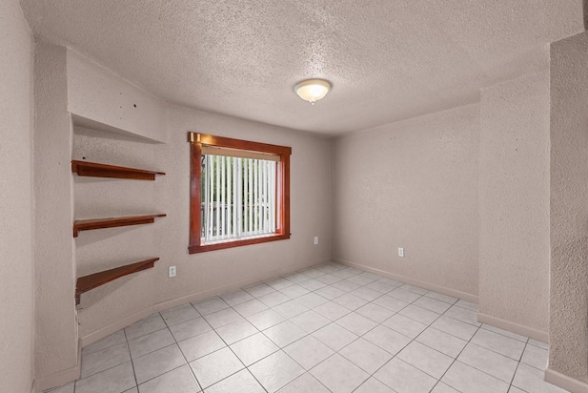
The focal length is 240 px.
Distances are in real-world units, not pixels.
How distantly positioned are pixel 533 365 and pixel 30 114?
384 centimetres

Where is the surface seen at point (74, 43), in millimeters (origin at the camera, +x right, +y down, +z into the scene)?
(-1469, -1026, 1627)

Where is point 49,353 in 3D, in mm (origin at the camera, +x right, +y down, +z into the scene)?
(-1631, 1044, 1631)

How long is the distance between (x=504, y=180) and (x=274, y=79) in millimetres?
2290

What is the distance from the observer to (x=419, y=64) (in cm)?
190

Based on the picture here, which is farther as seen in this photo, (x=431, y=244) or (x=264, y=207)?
(x=264, y=207)

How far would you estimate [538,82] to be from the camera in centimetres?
206

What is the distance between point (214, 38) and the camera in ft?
5.15

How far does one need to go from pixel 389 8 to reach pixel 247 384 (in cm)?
245

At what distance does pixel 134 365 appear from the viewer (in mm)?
1806

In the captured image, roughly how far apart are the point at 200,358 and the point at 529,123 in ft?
11.1

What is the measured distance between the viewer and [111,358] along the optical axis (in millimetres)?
1890

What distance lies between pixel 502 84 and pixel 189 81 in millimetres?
2877

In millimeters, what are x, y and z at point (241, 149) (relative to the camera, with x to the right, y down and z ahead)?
(-713, -644, 3303)

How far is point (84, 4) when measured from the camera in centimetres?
130

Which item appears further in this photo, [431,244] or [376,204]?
[376,204]

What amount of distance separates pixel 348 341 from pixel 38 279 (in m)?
2.31

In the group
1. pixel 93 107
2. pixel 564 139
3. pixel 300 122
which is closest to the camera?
pixel 564 139

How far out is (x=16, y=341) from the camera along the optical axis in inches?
50.3

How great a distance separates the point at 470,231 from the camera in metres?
2.81

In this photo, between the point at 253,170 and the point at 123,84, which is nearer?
the point at 123,84

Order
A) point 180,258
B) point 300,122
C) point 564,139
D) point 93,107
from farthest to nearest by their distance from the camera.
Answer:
point 300,122, point 180,258, point 93,107, point 564,139

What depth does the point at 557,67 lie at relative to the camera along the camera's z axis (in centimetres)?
160
